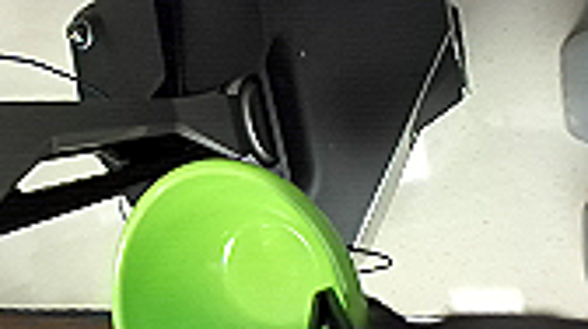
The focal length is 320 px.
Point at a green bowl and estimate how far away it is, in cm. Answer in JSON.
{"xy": [232, 253], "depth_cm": 18.0}
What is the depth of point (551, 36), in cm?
56.5
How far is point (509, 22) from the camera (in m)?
0.58
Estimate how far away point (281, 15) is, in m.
0.43
